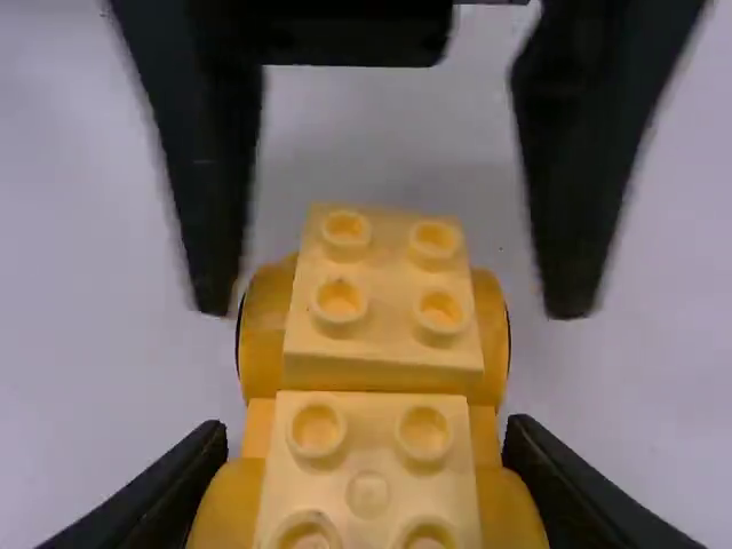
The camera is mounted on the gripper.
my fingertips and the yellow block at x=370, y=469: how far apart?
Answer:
1.2 inches
